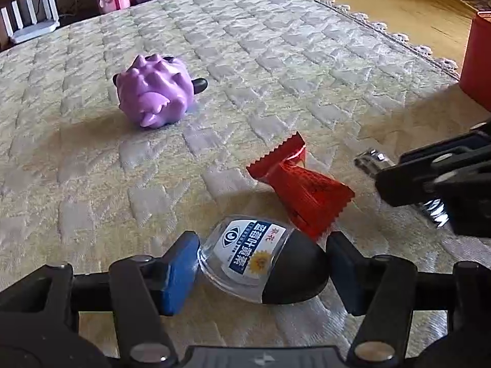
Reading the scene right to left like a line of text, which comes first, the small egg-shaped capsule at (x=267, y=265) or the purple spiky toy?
the small egg-shaped capsule
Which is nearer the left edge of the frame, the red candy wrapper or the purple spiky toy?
the purple spiky toy
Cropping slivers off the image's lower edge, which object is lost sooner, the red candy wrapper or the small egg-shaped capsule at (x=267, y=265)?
the small egg-shaped capsule
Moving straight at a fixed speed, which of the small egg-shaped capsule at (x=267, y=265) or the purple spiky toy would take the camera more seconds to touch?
the purple spiky toy
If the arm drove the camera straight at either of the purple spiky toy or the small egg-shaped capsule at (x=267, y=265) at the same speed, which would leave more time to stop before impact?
the purple spiky toy
